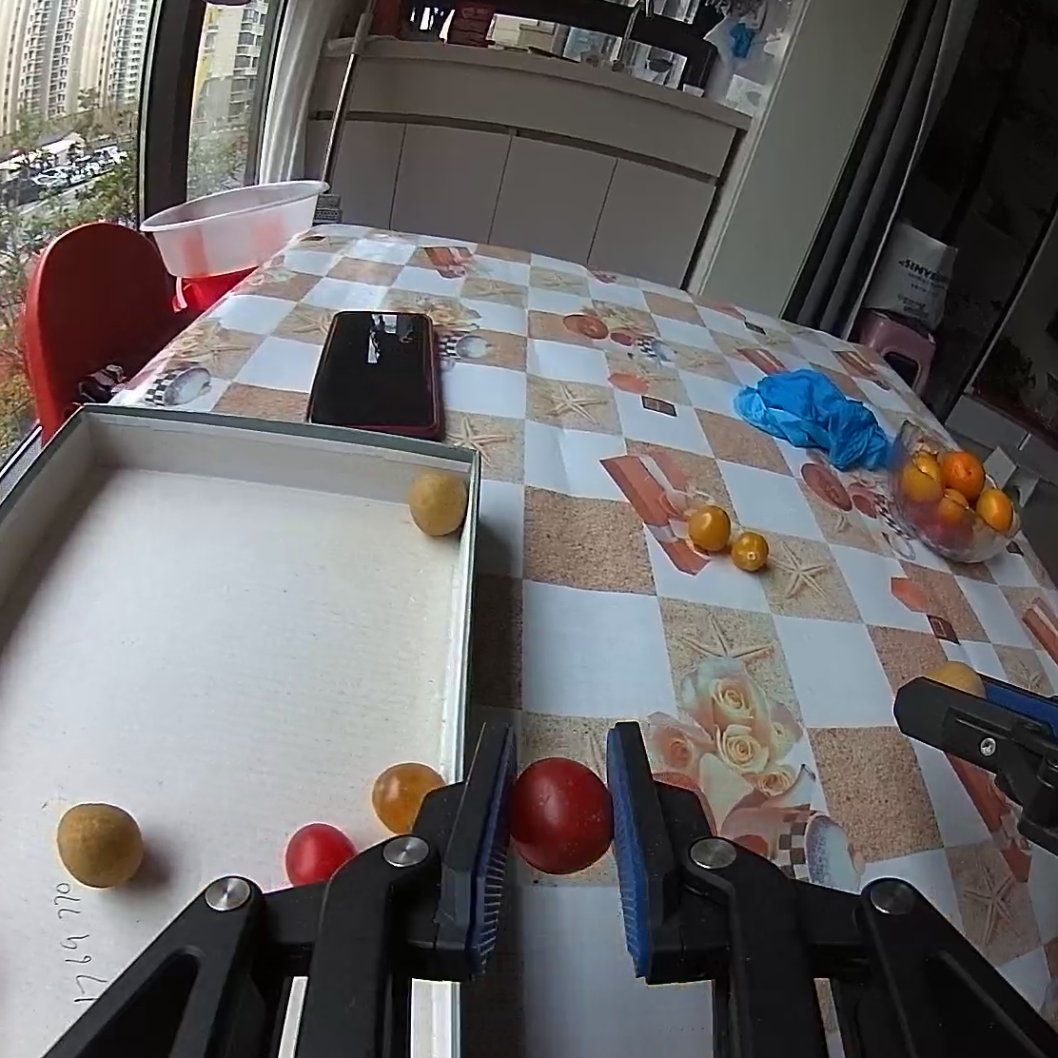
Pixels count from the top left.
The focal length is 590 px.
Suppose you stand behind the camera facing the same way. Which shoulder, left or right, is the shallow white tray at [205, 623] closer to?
left
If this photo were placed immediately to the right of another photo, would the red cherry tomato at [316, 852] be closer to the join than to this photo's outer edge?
yes
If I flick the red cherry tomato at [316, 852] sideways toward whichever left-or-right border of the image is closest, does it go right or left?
left
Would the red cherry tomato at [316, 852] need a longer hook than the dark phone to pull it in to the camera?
no
